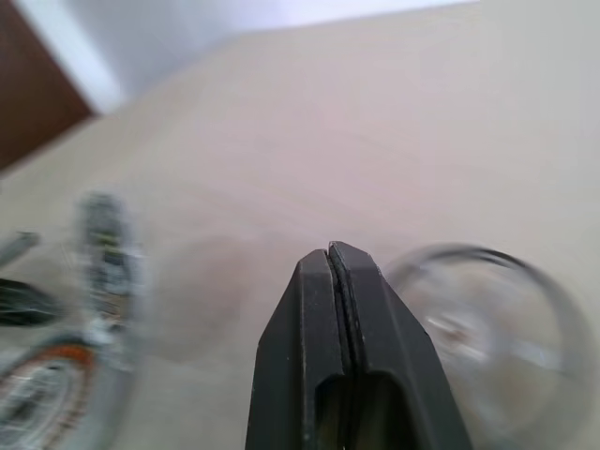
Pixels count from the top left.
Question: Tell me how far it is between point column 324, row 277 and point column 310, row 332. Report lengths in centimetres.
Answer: 1.5

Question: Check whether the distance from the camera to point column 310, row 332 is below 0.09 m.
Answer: Yes.

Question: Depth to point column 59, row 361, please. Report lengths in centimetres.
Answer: 21.3

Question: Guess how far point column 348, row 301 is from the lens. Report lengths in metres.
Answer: 0.070

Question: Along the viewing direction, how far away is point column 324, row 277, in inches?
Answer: 3.0

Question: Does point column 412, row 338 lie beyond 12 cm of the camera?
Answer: No.

